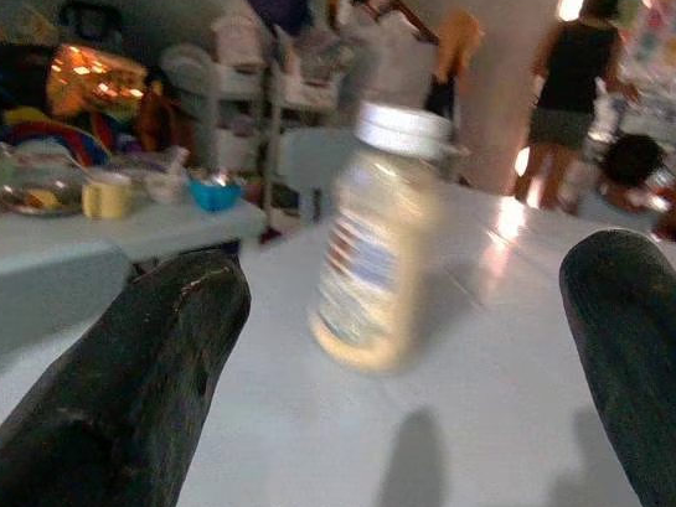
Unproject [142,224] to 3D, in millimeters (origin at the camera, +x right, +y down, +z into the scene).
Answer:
(-401, -59, 1046)

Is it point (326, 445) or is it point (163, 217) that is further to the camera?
point (163, 217)

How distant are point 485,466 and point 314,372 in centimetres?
9.6

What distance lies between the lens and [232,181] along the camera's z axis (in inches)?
46.67

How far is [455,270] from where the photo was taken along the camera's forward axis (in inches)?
17.28

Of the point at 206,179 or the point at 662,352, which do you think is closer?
the point at 662,352

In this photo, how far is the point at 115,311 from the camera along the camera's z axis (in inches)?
2.94

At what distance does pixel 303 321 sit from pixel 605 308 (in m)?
0.24

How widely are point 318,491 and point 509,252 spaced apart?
0.37m

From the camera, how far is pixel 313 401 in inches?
9.81

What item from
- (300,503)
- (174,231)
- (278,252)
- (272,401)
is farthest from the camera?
(174,231)

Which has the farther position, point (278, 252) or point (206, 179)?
point (206, 179)

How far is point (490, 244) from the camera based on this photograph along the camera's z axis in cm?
52.8

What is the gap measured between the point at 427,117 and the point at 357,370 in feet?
0.45

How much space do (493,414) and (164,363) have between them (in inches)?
9.10

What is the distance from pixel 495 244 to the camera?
530 mm

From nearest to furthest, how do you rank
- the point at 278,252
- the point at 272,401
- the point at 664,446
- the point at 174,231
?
1. the point at 664,446
2. the point at 272,401
3. the point at 278,252
4. the point at 174,231

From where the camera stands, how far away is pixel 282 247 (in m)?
0.43

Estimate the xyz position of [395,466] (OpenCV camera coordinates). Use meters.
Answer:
(0.025, 0.092, 0.217)

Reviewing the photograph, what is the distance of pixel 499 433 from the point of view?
0.25 meters

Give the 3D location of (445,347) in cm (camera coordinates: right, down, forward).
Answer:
(6.8, 5.9, 31.3)

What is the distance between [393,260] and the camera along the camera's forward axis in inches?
9.39

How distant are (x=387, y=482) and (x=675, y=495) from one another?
156 millimetres
